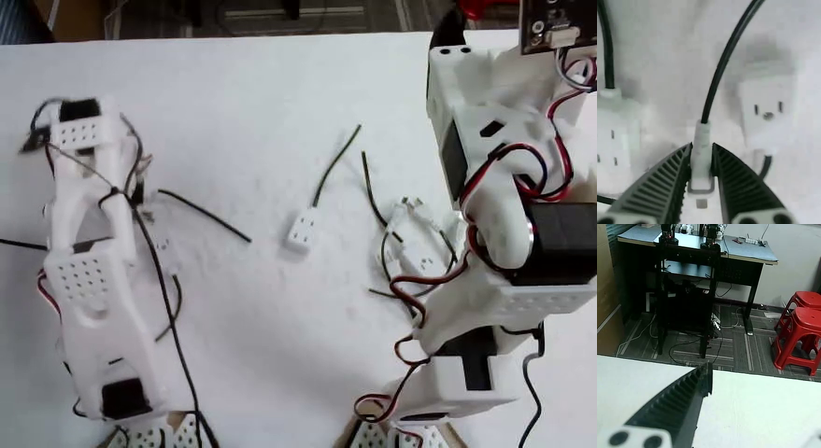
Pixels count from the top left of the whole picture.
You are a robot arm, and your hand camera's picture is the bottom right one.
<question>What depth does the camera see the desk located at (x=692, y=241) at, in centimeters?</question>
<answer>127.6 cm.</answer>
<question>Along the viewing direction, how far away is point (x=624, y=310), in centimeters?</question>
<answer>184.3 cm.</answer>
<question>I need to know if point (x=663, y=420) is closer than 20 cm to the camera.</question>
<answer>Yep.</answer>
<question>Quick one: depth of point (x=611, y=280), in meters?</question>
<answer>1.535 m.</answer>
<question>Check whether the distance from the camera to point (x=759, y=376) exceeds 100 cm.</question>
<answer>Nope.</answer>
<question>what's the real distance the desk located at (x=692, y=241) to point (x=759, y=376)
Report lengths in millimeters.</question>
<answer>996 mm.</answer>
